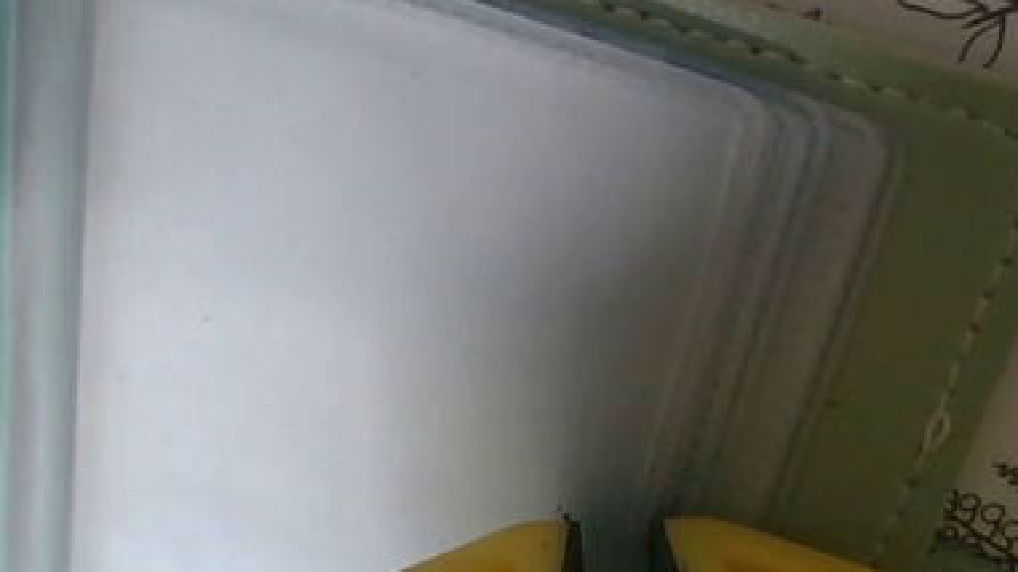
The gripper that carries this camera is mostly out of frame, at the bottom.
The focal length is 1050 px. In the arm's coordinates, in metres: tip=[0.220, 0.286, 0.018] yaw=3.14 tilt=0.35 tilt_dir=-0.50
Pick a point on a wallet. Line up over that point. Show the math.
Wallet: at (239, 233)
Spot straight below the gripper: (621, 562)
Gap right in the picture ≈ -0.036 m
Gap up in the picture ≈ 0.028 m
Picture right, in the arm's axes = (cos(yaw), sin(yaw)) = (cos(3.14), sin(3.14)) = (-1.000, 0.002)
Picture up, in the arm's axes = (-sin(yaw), cos(yaw)) = (-0.002, -1.000)
Move = gap right · picture right + gap up · picture up = -0.036 · (-1.000, 0.002) + 0.028 · (-0.002, -1.000) = (0.036, -0.028) m
New position = tip + move = (0.220, 0.286) + (0.036, -0.028) = (0.256, 0.258) m
Length of the move = √(0.036² + (-0.028)²) = 0.046 m
Lined up already (within 0.02 m)? 0.046 ≥ 0.02, so no
